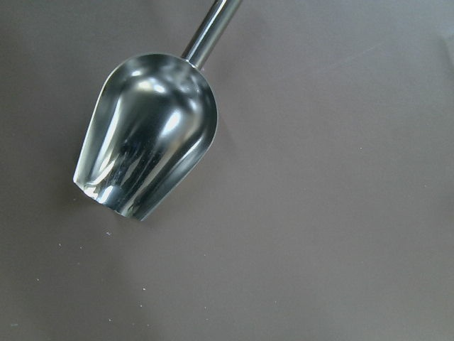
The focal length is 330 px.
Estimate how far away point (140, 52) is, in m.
0.299
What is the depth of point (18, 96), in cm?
28.7
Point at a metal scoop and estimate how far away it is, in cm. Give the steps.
Pixel: (145, 160)
Endpoints: (105, 82), (217, 119)
Size in pixels = √((217 - 105)² + (119 - 82)²) = 118 px
True size ≈ 9.3 cm
Depth = focal length · true size / size in pixels = 330 · 9.3 / 118 = 26.0 cm
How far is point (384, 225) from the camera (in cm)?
33.7
